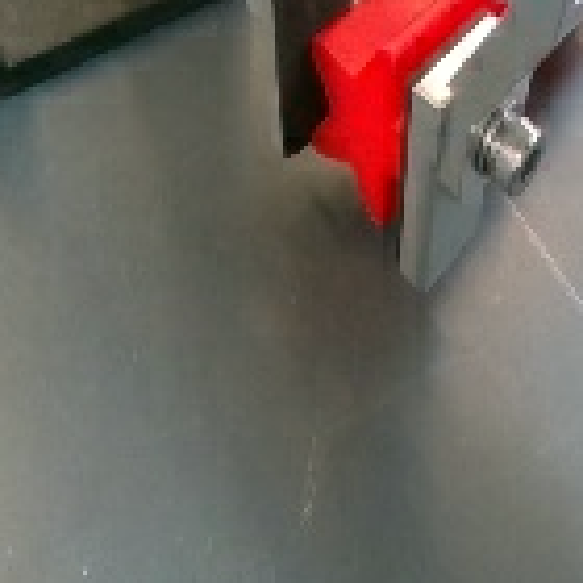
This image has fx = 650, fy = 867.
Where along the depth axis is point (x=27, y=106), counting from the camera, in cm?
Roughly 18.2 centimeters from the viewpoint.
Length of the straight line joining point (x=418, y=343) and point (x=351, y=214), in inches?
Just about 1.3 inches.
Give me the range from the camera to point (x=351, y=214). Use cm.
Depth: 16.4 centimeters.
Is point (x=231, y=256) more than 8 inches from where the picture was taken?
No.
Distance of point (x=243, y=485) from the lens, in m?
Roughly 0.135 meters from the viewpoint.
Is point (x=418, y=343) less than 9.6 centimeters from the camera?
No.
